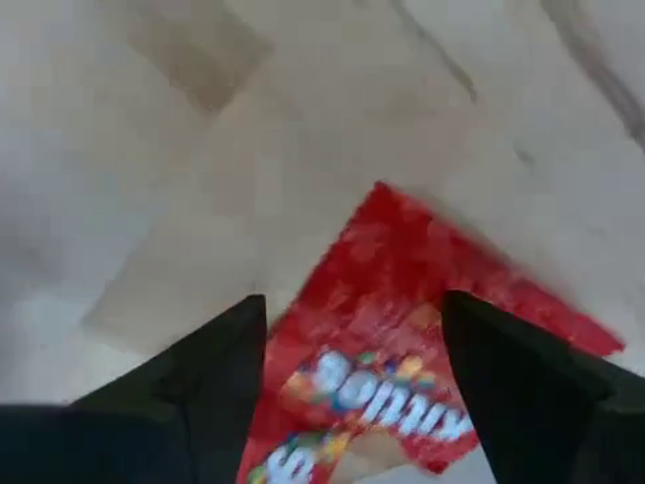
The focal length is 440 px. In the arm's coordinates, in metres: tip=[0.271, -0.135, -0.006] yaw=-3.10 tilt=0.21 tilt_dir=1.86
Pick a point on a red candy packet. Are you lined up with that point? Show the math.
Red candy packet: pixel (429, 335)
Where the gripper would land: (359, 311)
Gap right in the image ≈ 0.020 m
Gap up in the image ≈ -0.010 m
Image right, in the arm's axes = (cos(yaw), sin(yaw)) = (cos(-3.10), sin(-3.10)) = (-0.999, -0.042)
Image up, in the arm's axes = (-sin(yaw), cos(yaw)) = (0.042, -0.999)
Move = gap right × image right + gap up × image up = 0.020 × (-0.999, -0.042) + (-0.010) × (0.042, -0.999) = (-0.020, 0.009) m
Goal = tip + move = (0.271, -0.135) + (-0.020, 0.009) = (0.251, -0.126) m
Length of the move = √((-0.020)² + 0.009²) = 0.022 m
Lined up (within 0.02 m)? 0.022 ≥ 0.02, so no
